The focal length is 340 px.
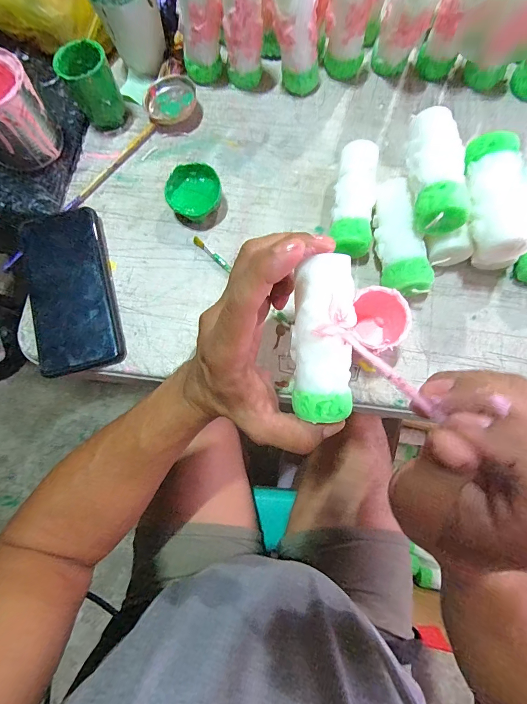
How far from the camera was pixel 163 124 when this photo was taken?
375mm

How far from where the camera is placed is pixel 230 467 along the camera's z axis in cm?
55.6

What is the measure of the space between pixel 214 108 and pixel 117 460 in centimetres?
38.8

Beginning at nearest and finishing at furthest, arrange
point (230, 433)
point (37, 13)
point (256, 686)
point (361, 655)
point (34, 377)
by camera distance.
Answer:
point (256, 686), point (361, 655), point (37, 13), point (230, 433), point (34, 377)

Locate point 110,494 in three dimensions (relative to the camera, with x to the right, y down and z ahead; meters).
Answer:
(-0.135, 0.126, 0.302)

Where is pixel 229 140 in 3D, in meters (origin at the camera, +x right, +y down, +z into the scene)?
(-0.038, -0.234, 0.379)

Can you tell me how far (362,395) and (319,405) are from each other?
0.117 m

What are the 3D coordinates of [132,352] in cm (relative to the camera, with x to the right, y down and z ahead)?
(-12.5, 0.1, 32.6)

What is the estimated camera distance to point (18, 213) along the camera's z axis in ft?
1.113

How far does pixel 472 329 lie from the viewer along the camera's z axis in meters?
0.327

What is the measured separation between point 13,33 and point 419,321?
546 millimetres

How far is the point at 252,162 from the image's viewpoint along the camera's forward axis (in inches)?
14.59

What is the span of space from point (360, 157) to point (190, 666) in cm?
44.0

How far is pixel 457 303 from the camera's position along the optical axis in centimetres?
33.2

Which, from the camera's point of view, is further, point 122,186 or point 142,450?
point 122,186

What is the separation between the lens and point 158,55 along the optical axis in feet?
1.276

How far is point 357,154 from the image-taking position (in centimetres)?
33.0

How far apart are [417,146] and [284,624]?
0.431 m

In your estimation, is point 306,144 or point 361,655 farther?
point 306,144

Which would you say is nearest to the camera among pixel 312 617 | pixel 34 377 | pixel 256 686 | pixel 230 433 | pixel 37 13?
pixel 256 686

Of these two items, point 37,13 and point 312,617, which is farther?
point 37,13

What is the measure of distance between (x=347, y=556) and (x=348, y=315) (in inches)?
16.39

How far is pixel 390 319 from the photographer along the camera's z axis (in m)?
0.305
